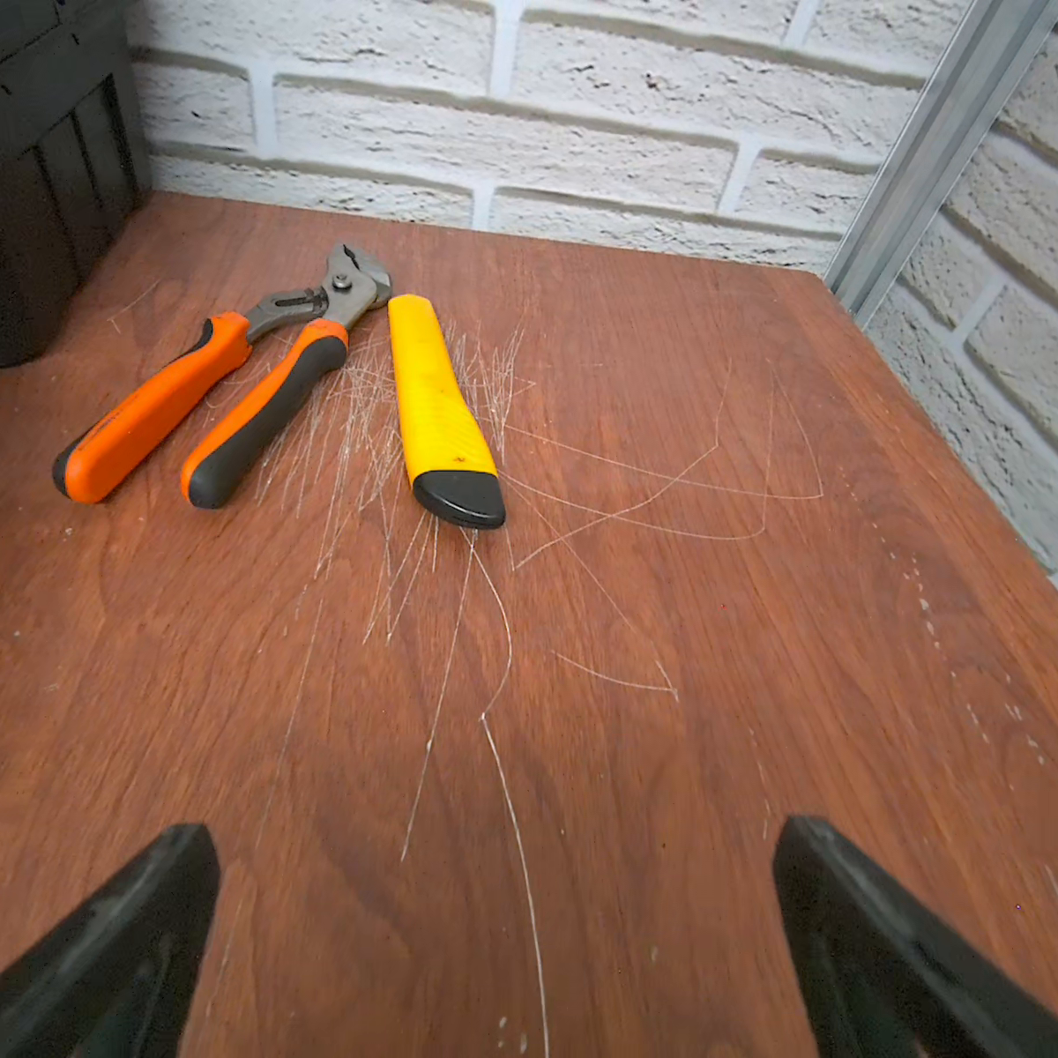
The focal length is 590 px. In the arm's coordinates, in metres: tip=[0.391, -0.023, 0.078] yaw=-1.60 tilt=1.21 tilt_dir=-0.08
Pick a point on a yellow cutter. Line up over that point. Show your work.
Yellow cutter: pixel (438, 393)
Spot straight below the gripper: (467, 948)
Gap right in the image ~ -0.024 m
Gap up in the image ~ 0.184 m
Image right, in the arm's axes = (cos(yaw), sin(yaw)) = (cos(-1.60), sin(-1.60)) = (-0.029, -1.000)
Image up, in the arm's axes = (-sin(yaw), cos(yaw)) = (1.000, -0.029)
Move = gap right * image right + gap up * image up = -0.024 * (-0.029, -1.000) + 0.184 * (1.000, -0.029) = (0.185, 0.019) m
Goal = tip + move = (0.391, -0.023) + (0.185, 0.019) = (0.576, -0.004) m
Distance to move = sqrt(0.185**2 + 0.019**2) = 0.186 m
Lined up already (within 0.02 m)? 0.186 >= 0.02, so no
